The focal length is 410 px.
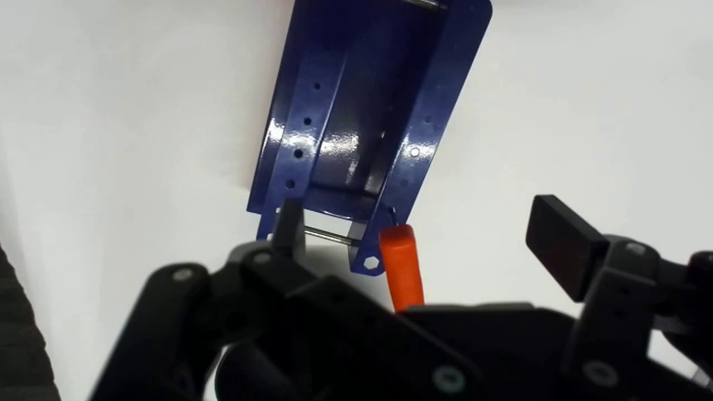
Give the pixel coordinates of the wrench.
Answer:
(405,273)

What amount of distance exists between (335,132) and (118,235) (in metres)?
0.210

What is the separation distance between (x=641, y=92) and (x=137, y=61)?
0.399 m

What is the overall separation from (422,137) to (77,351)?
0.398m

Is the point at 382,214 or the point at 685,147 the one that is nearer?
the point at 382,214

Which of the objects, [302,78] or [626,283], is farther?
[302,78]

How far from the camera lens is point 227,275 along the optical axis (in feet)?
0.362

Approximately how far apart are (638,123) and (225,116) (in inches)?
13.55

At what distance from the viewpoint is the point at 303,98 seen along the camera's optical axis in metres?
0.251

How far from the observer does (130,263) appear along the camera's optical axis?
365 mm

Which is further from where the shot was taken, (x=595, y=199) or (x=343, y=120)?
(x=595, y=199)

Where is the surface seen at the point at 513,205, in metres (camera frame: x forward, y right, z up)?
(0.378, 0.143, -0.003)

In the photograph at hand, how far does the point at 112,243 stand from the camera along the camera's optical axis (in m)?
0.356

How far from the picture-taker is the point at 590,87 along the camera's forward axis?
0.337 meters

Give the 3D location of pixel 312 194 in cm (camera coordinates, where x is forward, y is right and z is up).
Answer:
(32.1, -3.6, 0.6)

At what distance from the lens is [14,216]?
339 millimetres

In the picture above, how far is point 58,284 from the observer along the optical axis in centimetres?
36.8

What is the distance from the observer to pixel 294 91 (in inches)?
9.91
